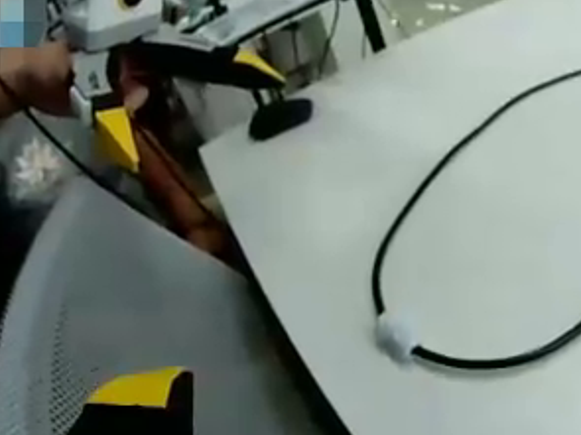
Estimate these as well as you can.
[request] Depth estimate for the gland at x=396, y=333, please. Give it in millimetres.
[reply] 259 millimetres
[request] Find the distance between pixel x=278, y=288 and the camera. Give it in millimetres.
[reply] 350 millimetres
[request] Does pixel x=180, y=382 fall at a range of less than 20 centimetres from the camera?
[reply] yes
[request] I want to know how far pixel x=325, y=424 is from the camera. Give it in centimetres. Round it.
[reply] 26 centimetres
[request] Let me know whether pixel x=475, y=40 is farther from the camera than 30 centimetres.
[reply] yes
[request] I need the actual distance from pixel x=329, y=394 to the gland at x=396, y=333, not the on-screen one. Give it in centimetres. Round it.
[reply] 6 centimetres
